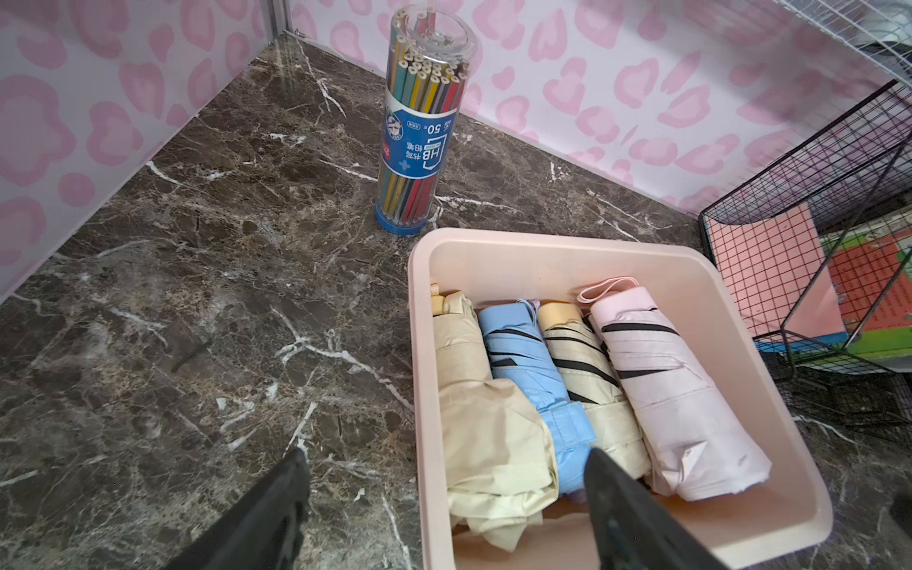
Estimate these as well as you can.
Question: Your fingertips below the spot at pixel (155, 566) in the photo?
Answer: No.

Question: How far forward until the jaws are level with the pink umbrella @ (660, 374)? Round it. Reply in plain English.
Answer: The fingertips would draw level with the pink umbrella @ (660, 374) after a forward move of 14 centimetres.

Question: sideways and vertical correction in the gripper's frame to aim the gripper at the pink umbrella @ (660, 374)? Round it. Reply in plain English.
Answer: The alignment correction needed for the pink umbrella @ (660, 374) in the gripper's own frame is 18 centimetres to the right and 9 centimetres down.

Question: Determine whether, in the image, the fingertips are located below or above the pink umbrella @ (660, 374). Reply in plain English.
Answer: The fingertips appear below the pink umbrella @ (660, 374) in the image.

